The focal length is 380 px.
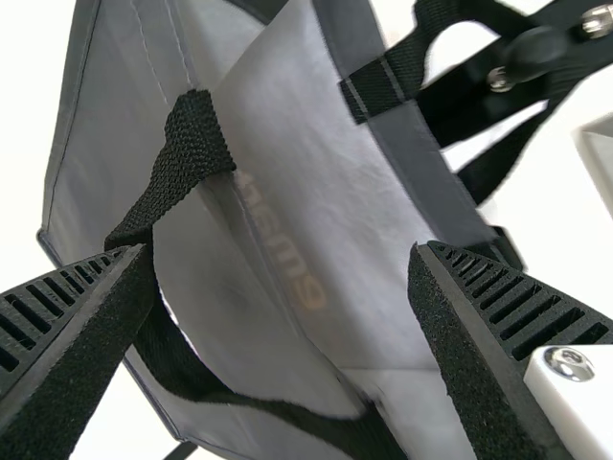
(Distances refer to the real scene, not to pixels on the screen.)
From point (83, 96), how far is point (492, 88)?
0.714ft

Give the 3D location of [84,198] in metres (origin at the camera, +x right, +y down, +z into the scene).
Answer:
(-0.160, -0.022, 0.269)

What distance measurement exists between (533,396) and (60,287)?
0.326 ft

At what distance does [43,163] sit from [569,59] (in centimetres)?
50.7

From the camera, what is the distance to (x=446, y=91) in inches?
8.08

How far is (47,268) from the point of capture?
41.1cm

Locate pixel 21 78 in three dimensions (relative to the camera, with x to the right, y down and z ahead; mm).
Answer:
(-346, -183, 451)

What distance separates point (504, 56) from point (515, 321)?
0.155 meters

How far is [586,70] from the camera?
17.0cm

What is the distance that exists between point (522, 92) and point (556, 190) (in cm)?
20.1

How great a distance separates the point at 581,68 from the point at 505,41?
0.036m

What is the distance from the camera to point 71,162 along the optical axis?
0.254 m

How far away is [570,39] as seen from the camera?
0.168m

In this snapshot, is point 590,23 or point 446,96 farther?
point 446,96

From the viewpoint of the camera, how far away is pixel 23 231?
407mm

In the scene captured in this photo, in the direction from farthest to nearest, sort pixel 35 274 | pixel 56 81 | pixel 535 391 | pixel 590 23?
pixel 56 81
pixel 35 274
pixel 590 23
pixel 535 391

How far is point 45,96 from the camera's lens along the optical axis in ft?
1.514

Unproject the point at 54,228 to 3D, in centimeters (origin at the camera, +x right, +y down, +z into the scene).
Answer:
(-24.6, -0.1, 36.2)

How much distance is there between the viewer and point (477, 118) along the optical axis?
0.204 m

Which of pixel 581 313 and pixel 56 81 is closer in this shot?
pixel 581 313

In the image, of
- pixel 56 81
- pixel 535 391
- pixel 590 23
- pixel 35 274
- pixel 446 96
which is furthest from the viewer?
pixel 56 81

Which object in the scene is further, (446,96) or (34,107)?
(34,107)

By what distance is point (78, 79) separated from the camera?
19.8 cm
